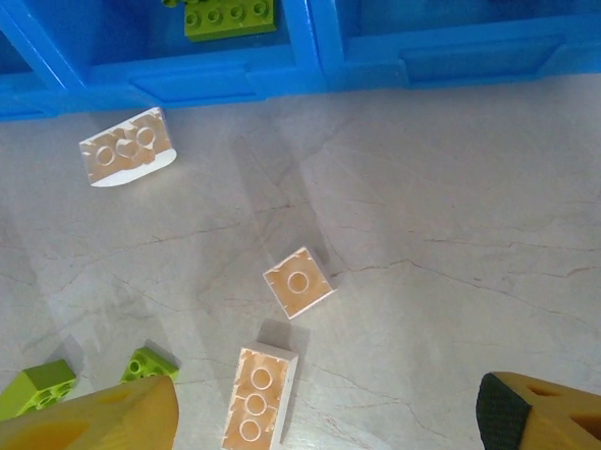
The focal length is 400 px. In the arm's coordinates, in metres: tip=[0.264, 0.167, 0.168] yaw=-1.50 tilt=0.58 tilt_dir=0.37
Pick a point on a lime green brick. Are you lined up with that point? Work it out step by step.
Lime green brick: at (39, 386)
Going straight down, the gripper lands at: (376, 325)
Offset right in the picture: about -0.220 m
Offset up in the picture: about -0.040 m
Picture right, in the arm's axes = (cos(yaw), sin(yaw)) = (cos(-1.50), sin(-1.50)) = (0.071, -0.997)
Picture up, in the arm's axes = (-sin(yaw), cos(yaw)) = (0.997, 0.071)
Move = offset right * picture right + offset up * picture up = -0.220 * (0.071, -0.997) + (-0.040) * (0.997, 0.071) = (-0.055, 0.216) m
New position = tip + move = (0.264, 0.167) + (-0.055, 0.216) = (0.209, 0.383) m
Length of the move = sqrt((-0.055)^2 + 0.216^2) = 0.223 m
Lined up (within 0.02 m)? 0.223 >= 0.02, so no
